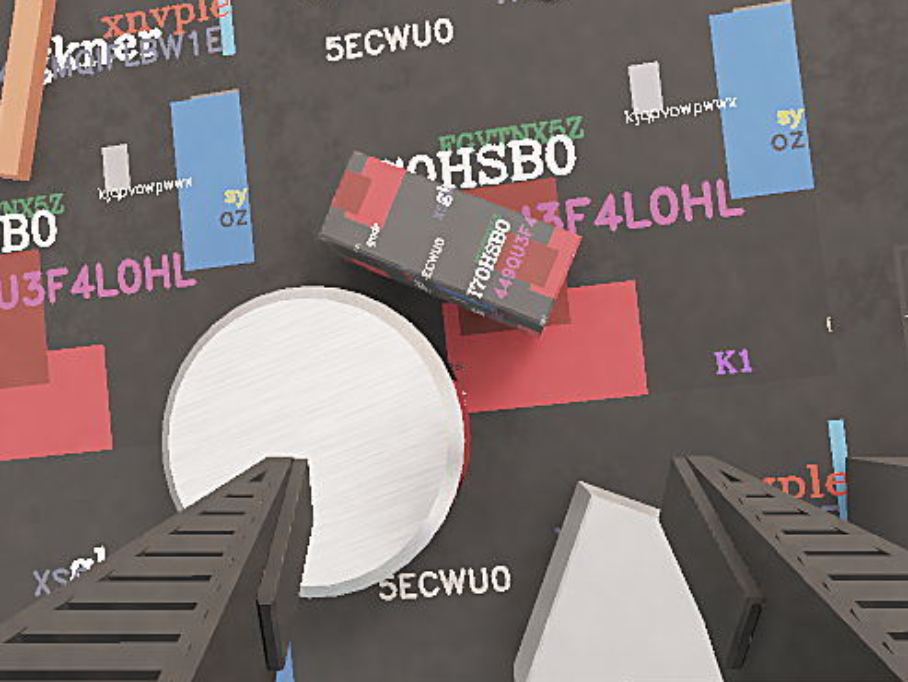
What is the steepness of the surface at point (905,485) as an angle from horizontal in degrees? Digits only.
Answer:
90
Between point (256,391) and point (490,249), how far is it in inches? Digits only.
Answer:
2.9
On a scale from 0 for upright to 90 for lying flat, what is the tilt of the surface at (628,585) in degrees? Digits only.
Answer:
90
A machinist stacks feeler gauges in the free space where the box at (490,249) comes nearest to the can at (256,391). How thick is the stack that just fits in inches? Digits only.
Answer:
0.4
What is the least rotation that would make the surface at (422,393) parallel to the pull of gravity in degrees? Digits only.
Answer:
90
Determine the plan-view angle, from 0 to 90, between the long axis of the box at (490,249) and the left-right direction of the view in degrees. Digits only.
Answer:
23
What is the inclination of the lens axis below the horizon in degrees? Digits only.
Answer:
83
